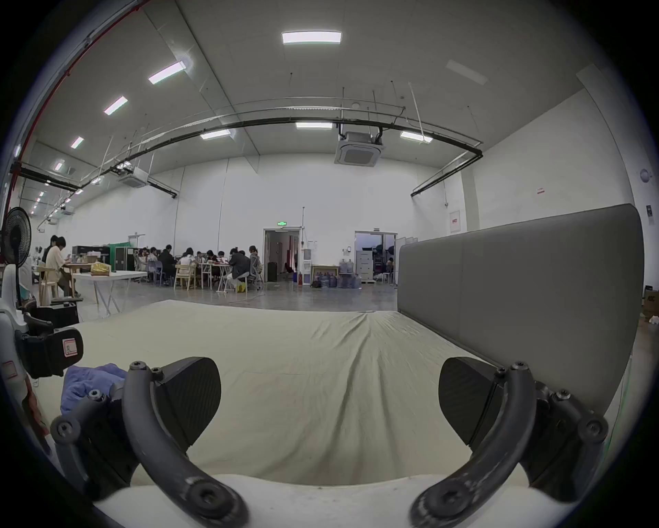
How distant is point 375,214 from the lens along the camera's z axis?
291.55 inches

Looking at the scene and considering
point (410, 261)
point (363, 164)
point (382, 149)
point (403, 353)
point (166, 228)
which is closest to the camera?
point (403, 353)

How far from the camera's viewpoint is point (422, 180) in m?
7.469

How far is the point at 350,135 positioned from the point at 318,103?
6.620 feet

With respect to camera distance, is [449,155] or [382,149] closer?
[382,149]

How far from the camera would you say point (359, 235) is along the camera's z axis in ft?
25.335

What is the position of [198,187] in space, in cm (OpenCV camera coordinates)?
(-577.5, -336.9, 689.3)

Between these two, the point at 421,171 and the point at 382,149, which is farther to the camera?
the point at 421,171

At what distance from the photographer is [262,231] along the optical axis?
23.411 ft

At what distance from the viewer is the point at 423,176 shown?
746.2 centimetres

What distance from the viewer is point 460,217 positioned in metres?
6.540

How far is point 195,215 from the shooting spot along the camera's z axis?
22.659 feet

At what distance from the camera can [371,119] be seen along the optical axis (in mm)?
4613

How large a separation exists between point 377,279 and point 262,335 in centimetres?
766.9

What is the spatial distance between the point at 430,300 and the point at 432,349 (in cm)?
32.2

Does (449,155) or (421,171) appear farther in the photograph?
(421,171)

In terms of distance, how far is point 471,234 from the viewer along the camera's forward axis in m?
0.671

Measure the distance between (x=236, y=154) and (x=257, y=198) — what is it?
2292 mm

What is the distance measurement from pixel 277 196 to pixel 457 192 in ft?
24.044

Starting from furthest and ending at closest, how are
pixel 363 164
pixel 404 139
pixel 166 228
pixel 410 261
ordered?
1. pixel 166 228
2. pixel 404 139
3. pixel 363 164
4. pixel 410 261

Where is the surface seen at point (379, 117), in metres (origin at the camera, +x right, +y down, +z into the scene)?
(1.425, -4.211, 4.476)

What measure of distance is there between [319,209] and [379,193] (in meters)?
2.537

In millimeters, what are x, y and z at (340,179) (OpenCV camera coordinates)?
(454, -3351, 7300)
